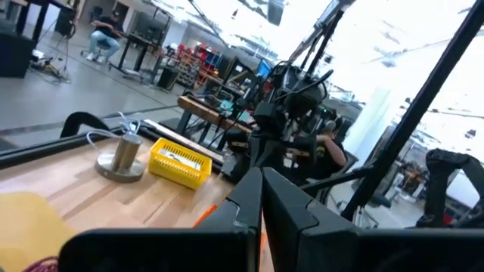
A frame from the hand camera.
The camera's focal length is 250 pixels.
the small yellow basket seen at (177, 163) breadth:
15.0 centimetres
